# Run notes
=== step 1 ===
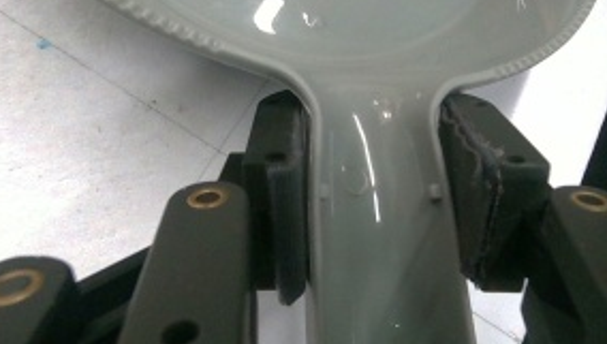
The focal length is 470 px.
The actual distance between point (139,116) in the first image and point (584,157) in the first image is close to 6 inches.
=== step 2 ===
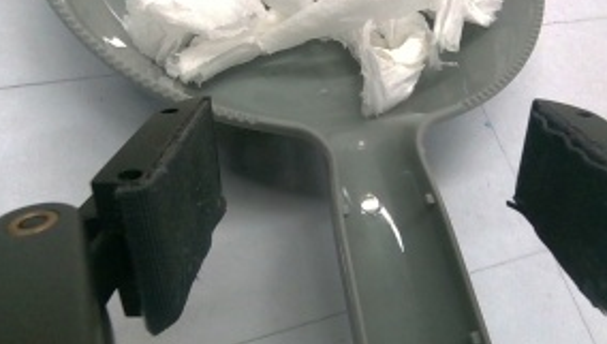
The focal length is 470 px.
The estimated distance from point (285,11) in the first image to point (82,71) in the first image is 2 inches.
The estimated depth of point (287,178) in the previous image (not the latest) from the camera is 3 inches.
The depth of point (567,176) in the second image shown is 3 inches.
